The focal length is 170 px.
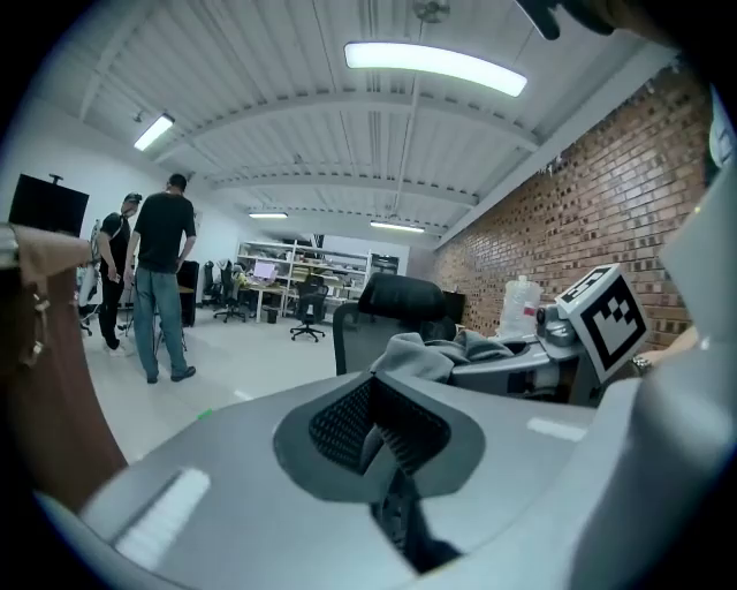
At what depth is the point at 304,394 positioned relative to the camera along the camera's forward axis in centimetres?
7.3

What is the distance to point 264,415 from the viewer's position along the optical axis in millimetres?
54

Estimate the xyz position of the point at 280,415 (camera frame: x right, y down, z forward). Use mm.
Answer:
(-36, 51, 55)

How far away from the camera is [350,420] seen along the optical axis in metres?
0.078

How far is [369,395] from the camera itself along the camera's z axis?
0.094m

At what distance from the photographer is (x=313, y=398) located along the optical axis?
6.9cm

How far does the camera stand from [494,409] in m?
0.055

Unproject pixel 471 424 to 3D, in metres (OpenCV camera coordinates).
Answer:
(0.038, 0.052, 0.050)

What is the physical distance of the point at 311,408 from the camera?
0.061 m

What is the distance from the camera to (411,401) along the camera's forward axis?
0.070 metres

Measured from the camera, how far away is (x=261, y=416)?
0.174ft
